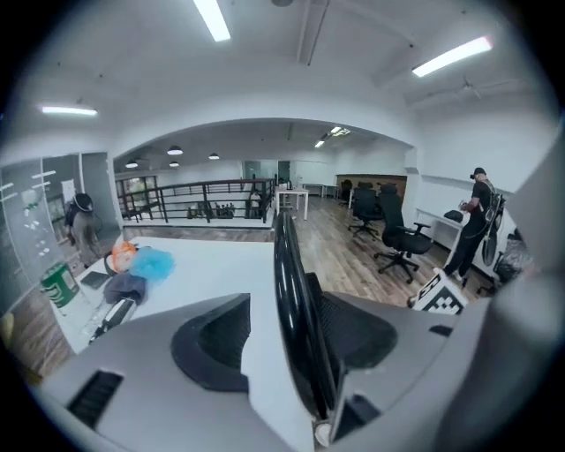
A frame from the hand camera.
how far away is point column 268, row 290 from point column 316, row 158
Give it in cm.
589.0 cm
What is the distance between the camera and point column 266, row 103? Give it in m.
1.975 m
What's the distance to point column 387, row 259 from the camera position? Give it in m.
1.725 m
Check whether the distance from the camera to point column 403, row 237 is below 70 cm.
no
